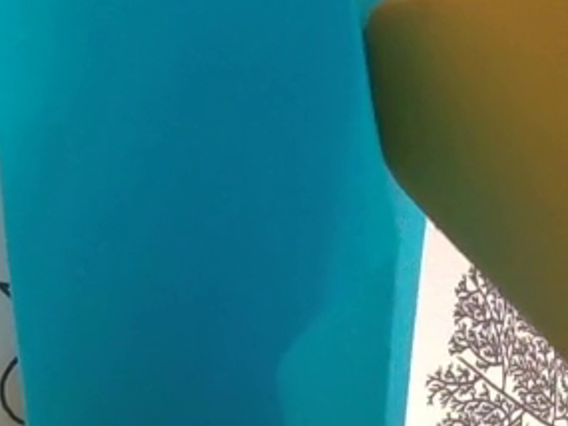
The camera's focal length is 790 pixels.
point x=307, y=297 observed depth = 7.5 centimetres
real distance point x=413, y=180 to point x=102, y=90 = 2.9 centimetres
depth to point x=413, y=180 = 6.6 centimetres
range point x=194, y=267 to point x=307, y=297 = 1.1 centimetres
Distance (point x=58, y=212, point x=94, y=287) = 0.8 centimetres
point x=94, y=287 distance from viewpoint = 7.5 centimetres
